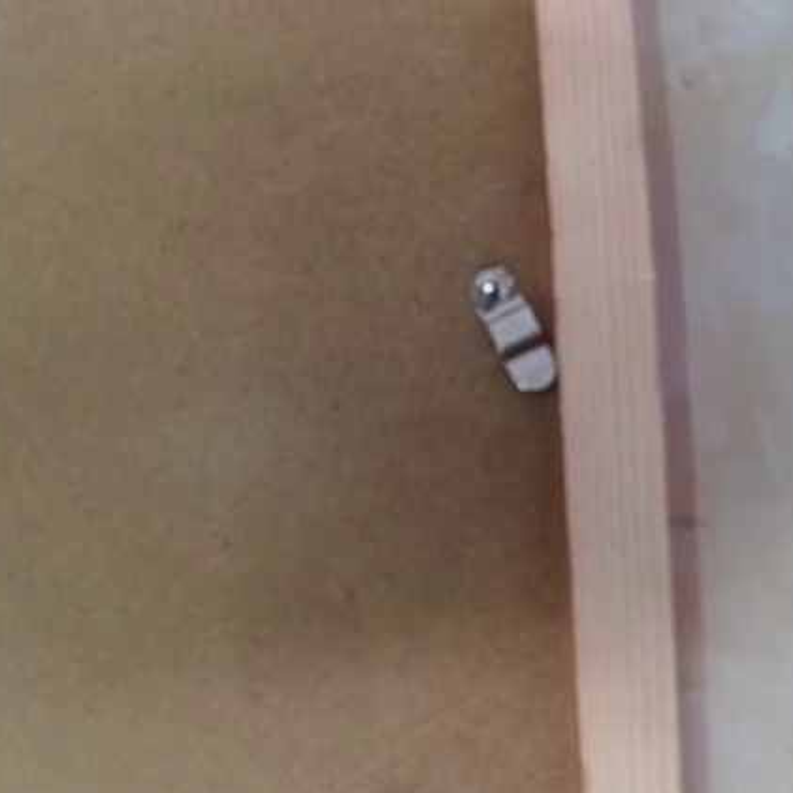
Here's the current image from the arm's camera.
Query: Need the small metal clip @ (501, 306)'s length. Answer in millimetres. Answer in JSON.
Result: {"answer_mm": 23}
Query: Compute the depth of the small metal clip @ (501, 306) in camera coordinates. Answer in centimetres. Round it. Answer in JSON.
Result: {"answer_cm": 16}
